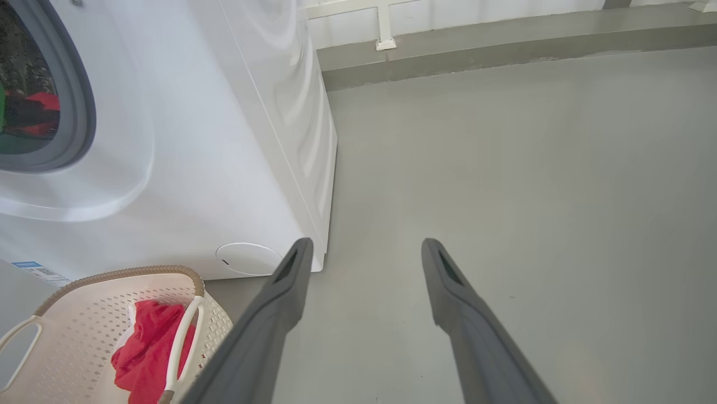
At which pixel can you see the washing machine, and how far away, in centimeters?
[224, 141], 29.3 centimeters

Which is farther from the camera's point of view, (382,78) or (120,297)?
(382,78)

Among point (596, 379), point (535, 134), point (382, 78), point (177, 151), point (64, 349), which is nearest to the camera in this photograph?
point (177, 151)

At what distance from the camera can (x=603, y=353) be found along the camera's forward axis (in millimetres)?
371

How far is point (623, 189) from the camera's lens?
538 millimetres

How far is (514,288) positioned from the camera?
0.452 metres

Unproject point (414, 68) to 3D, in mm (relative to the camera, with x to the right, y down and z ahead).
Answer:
(204, -557, 975)

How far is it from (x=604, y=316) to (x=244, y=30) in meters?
0.602

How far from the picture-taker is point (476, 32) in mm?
1006

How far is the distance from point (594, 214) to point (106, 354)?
943 mm

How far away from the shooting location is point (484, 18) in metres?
1.066

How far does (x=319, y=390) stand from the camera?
0.405m

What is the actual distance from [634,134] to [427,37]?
0.759 meters

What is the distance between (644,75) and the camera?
0.783 metres

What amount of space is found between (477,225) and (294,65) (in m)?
0.439

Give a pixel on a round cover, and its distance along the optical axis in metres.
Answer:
[247,257], 0.466 metres

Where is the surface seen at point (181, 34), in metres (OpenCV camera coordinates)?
(-0.143, -0.154, 0.217)

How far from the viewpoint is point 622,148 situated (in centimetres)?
60.9

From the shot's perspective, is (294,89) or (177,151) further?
(294,89)

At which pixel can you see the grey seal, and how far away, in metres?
(78, 112), 0.284 metres
